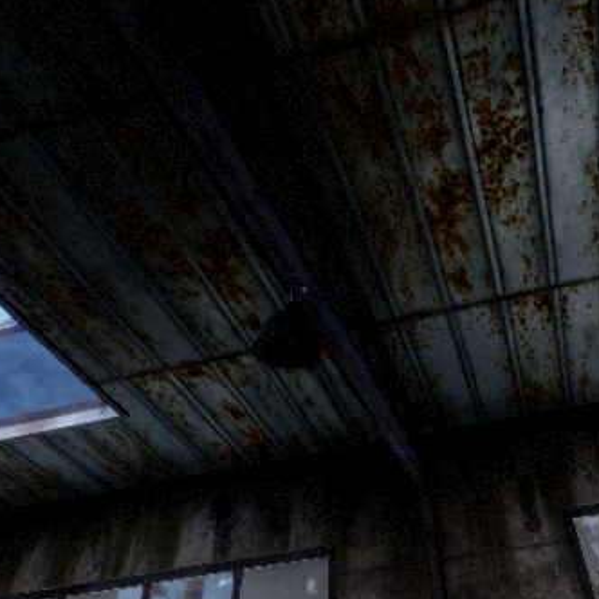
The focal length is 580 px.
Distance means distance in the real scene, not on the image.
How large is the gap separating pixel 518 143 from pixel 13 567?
25.5 ft

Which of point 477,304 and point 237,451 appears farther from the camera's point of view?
point 237,451

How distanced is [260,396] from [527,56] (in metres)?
4.37

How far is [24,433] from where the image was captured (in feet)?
23.2

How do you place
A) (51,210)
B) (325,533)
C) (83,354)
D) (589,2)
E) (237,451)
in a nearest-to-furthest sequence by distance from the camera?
1. (589,2)
2. (51,210)
3. (83,354)
4. (325,533)
5. (237,451)

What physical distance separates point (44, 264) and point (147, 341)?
3.94ft

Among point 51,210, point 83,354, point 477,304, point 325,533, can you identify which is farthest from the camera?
point 325,533

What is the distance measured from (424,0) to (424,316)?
2.94 m

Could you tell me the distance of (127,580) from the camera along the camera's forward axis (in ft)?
24.6

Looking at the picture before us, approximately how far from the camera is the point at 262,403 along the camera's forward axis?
6529 millimetres

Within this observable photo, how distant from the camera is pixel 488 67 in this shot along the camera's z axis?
343 centimetres

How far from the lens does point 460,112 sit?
3.69 metres

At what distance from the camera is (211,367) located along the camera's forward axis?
19.9 feet

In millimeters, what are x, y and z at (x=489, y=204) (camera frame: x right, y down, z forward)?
(1489, -741, 4285)

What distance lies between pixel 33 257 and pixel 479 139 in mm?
3645

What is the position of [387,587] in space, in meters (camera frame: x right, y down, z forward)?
(0.94, 2.85, 6.26)

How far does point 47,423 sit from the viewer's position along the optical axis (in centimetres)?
703

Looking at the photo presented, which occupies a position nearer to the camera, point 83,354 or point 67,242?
point 67,242

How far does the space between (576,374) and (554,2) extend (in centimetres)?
409

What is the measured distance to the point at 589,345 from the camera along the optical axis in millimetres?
5566

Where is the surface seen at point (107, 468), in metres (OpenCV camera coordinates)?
(-2.24, 1.95, 7.71)

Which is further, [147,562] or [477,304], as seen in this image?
[147,562]

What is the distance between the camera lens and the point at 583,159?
3909 millimetres
